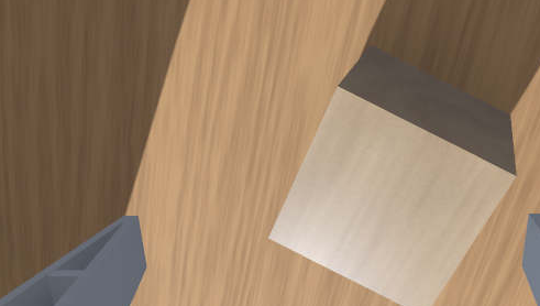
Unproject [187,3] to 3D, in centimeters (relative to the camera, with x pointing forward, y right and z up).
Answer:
(17.2, -2.1, 3.9)

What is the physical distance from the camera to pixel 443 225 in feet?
0.422

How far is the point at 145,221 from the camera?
0.203m

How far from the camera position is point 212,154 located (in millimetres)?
186

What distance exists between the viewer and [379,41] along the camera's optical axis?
0.159m

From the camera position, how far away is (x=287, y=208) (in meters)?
0.139

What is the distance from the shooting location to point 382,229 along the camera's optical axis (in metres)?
0.133

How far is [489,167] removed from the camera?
12.1 centimetres

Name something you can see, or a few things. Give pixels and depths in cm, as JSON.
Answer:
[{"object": "block", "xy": [398, 181], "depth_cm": 12.8}]

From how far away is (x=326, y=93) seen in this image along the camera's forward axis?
0.553 ft
